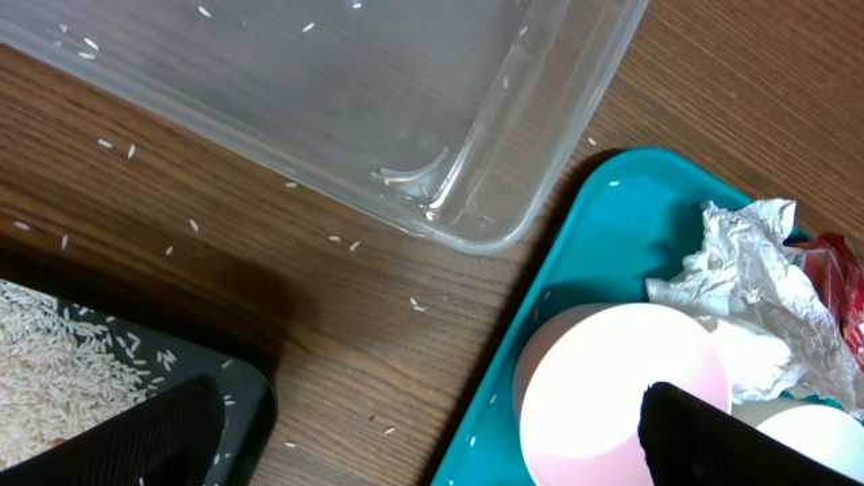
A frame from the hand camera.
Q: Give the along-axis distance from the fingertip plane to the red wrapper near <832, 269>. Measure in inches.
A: Roughly 5.9 in ahead of the tips.
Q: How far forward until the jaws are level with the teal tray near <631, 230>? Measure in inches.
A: That'd be 6.7 in.
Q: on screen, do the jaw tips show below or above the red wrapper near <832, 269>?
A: The jaw tips appear below the red wrapper near <832, 269> in the picture.
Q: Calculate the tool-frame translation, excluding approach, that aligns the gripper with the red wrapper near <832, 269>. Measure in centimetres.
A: The gripper should go 23.4 cm right and 5.3 cm down.
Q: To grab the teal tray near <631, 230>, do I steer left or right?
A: Right, that's it.
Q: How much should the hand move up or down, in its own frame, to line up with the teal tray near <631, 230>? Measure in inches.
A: The up/down offset of the teal tray near <631, 230> from the tool axis, in the gripper's frame, is 1.4 in down.
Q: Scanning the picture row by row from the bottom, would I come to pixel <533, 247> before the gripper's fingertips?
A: No.
